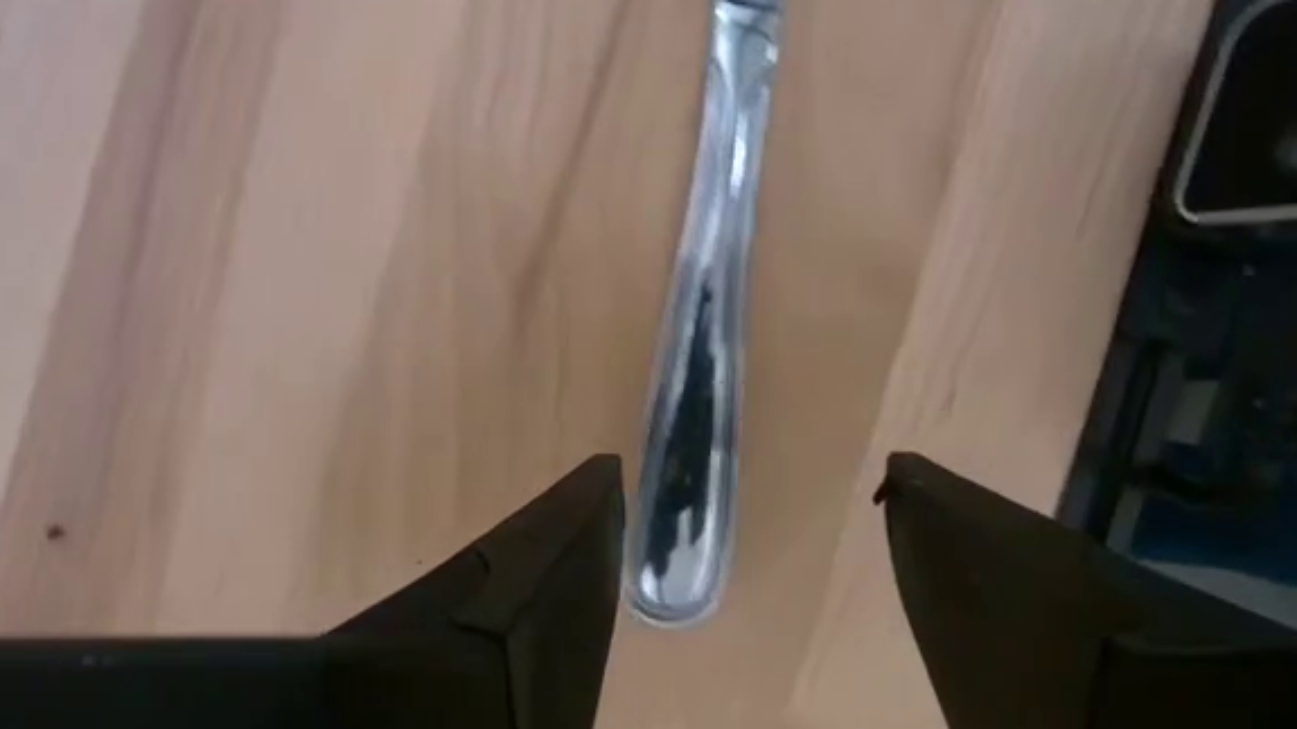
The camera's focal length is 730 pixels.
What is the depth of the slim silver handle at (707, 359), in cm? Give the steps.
True size ≈ 11.4 cm
Endpoints: (669, 623), (759, 9)
Size in the image = √((759 − 669)² + (623 − 9)²) = 621 px
Depth = focal length × true size / size in the image = 730 × 11.4 / 621 = 13.4 cm
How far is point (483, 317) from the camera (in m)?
0.128
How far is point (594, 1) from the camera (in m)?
0.128
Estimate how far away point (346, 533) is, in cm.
12.7
